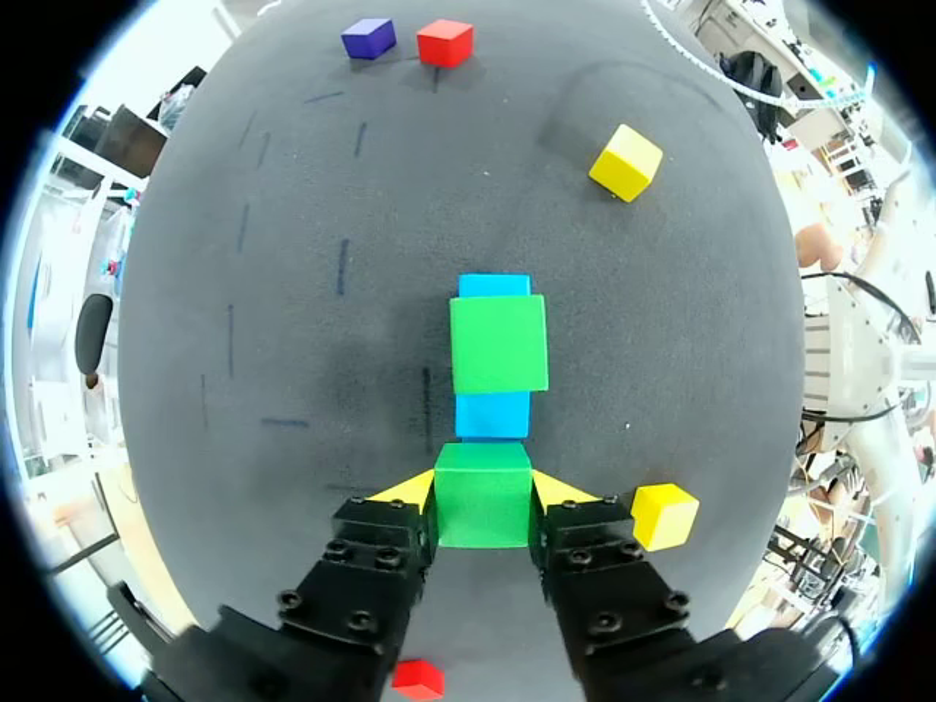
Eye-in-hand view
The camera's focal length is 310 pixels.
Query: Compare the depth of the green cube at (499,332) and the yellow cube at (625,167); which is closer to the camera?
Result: It's the green cube.
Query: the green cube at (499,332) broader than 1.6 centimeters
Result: Yes
